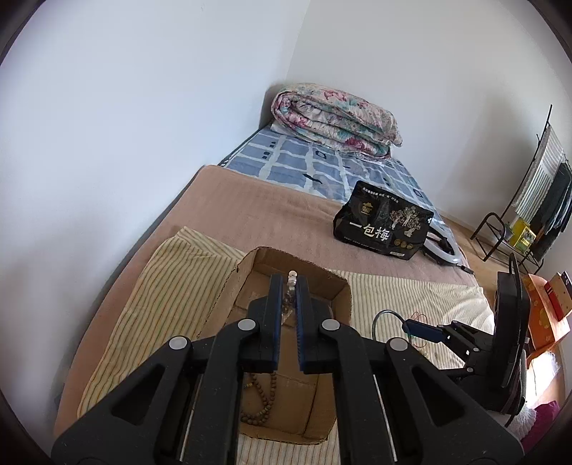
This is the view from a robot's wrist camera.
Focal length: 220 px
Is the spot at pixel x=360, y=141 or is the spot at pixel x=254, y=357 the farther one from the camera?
The spot at pixel x=360, y=141
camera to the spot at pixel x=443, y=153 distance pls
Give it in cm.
144.0 cm
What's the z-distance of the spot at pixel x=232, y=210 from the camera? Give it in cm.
49.4 cm
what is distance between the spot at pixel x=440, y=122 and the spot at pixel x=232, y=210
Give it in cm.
175.1 cm
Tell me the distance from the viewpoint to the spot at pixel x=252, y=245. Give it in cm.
43.2 cm
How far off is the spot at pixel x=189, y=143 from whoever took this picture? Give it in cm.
46.0 cm
